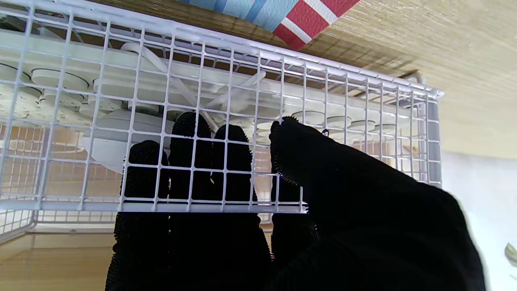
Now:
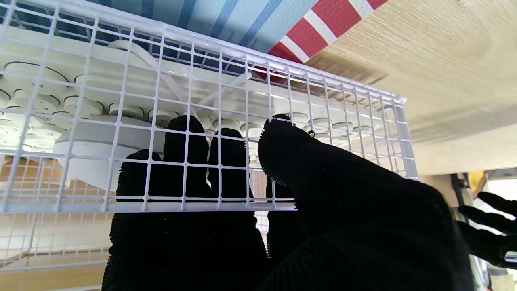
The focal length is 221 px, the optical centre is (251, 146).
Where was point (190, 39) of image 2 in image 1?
moved
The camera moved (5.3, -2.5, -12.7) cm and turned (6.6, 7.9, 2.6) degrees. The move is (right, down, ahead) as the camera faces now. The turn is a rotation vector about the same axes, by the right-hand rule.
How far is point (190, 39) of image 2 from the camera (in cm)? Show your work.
Same point in image 1: it moved, so can't triangulate
Depth by eye ≈ 10.9 cm
